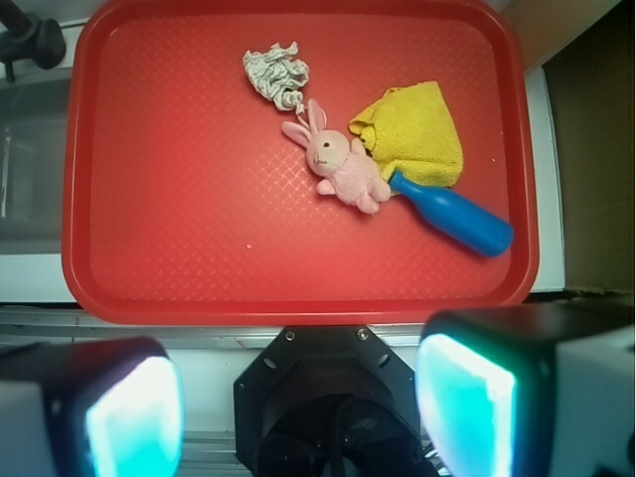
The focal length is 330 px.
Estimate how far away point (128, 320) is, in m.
0.274
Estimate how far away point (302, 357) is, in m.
0.265
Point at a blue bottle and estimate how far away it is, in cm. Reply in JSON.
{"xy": [455, 214], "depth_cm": 26.4}
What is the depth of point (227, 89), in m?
0.292
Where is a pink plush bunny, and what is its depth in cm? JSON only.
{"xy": [336, 161], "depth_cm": 25.4}
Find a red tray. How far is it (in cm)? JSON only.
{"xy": [199, 257], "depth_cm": 28.5}
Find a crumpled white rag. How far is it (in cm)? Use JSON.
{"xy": [275, 73], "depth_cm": 26.4}
